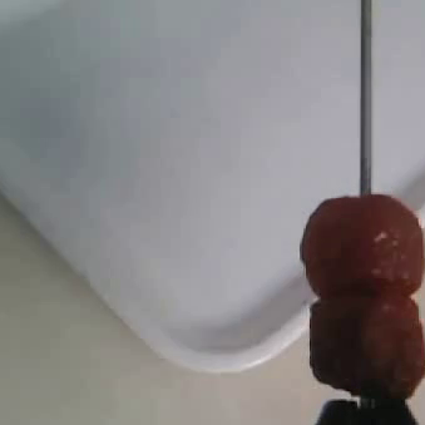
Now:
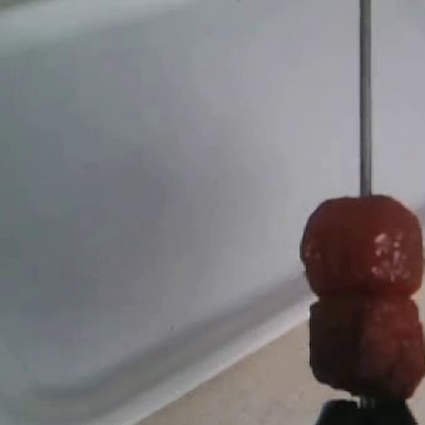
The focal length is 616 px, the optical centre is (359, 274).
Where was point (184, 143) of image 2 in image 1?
[261, 76]
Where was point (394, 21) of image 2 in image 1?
out of view
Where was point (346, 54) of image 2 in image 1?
out of view
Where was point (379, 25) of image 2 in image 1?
out of view
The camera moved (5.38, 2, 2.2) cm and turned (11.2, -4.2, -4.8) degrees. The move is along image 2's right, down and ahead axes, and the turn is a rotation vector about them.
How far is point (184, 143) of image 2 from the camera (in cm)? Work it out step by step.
In image 1: (261, 76)
Lens distortion: small
Corrected for the turn = (261, 76) rotated by (-11.2, 4.2, 4.8) degrees = (321, 198)
Shift in x = 321 − 184 = 137 px
Pixels from centre = 321 − 359 = -38 px
Depth = (focal length × move right − pixels from centre × move ahead) / shift = (616 × 5.38 − (-38) × 2.2) / 137 = (3314.08 − (-83.6)) / 137 = 3397.68 / 137 = 24.8 cm
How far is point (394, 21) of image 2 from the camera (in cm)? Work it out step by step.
In image 1: out of view, so can't triangulate
Estimated depth ≈ 31.4 cm
